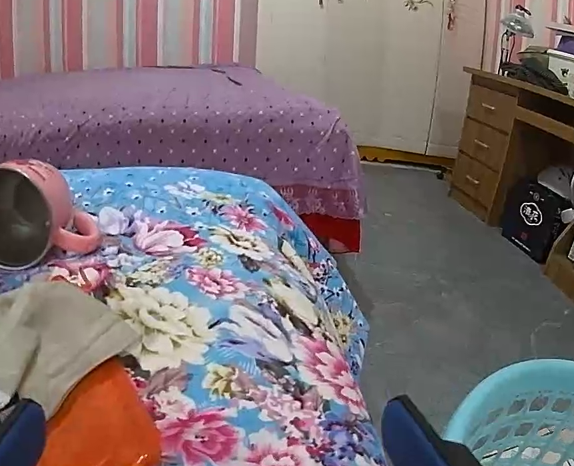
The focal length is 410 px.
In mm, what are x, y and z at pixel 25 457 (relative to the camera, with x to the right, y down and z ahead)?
(-62, 54, 73)

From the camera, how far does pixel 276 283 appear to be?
268 mm

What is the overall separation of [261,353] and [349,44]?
7.882 ft

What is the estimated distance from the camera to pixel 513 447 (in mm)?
236

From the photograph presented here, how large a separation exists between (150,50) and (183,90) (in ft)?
5.682

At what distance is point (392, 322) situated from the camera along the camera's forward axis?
3.570 feet

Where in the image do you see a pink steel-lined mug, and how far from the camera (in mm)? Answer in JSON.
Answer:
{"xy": [17, 222], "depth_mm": 274}

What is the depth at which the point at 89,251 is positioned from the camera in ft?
0.895

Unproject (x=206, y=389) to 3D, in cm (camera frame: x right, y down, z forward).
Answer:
(-3.6, 7.3, 17.8)

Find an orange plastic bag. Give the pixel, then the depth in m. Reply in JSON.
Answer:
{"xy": [96, 449], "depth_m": 0.133}

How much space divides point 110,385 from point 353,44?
2463 mm

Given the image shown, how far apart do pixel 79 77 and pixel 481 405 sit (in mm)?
1911

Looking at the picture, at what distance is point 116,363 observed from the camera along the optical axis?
0.180m

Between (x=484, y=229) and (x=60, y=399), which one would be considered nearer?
(x=60, y=399)

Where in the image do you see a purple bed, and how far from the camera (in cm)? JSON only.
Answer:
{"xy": [76, 122], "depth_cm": 85.2}

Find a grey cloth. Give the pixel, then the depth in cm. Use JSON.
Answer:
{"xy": [51, 335], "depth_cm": 16.5}

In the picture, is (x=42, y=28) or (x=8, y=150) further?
(x=42, y=28)

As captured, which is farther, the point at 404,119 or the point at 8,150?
the point at 404,119

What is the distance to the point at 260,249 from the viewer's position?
0.307 meters

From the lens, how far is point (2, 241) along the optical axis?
0.258 m

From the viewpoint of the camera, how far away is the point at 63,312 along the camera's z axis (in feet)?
0.575
